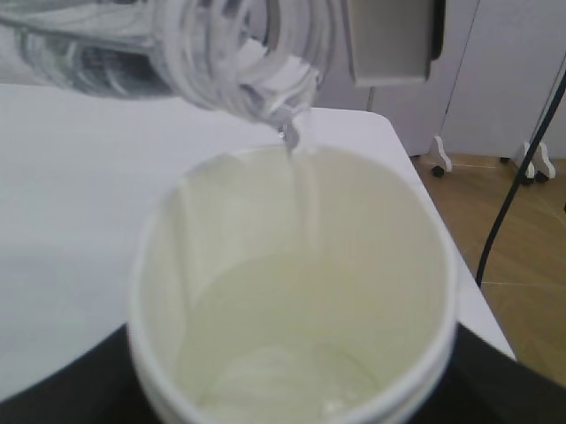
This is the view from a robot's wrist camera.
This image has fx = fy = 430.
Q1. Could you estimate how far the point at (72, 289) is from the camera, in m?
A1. 0.238 meters, roughly.

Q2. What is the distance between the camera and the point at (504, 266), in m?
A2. I'd estimate 1.315 meters.

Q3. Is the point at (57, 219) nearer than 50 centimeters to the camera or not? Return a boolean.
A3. true

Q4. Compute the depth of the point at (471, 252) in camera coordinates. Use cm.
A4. About 137.0 centimeters.

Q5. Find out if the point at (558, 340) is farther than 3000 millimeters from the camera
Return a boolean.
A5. false

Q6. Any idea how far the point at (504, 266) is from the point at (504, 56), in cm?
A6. It comes to 76.5 centimeters.

